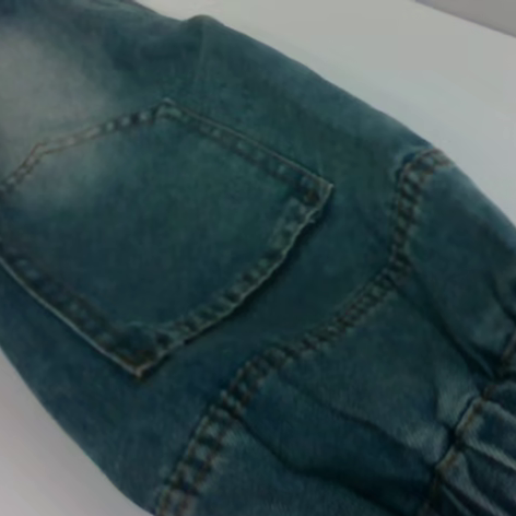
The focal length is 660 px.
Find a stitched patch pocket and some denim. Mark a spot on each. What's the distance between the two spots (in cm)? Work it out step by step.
Stitched patch pocket: at (141, 223), depth: about 29.1 cm
Denim: at (279, 317), depth: about 26.3 cm
Difference in the image plane: about 7.3 cm
Depth difference = 29.1 - 26.3 = 2.8 cm
Total distance = sqrt(difference in the image plane^2 + depth difference^2) = sqrt(7.3^2 + 2.8^2) = 7.8 cm
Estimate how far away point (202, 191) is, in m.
0.297
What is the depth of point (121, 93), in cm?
33.0
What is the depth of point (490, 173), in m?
0.301
